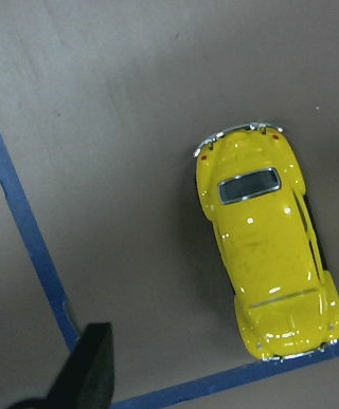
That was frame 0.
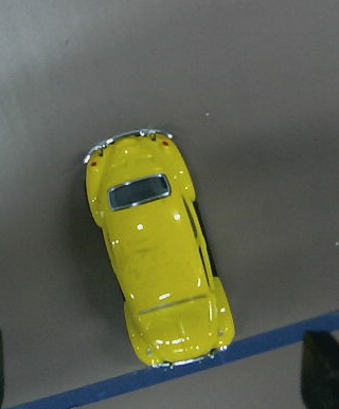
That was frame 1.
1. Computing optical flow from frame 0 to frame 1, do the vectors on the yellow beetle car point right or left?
left
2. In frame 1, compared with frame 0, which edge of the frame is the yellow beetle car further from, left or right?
right
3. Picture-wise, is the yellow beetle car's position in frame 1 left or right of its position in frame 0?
left
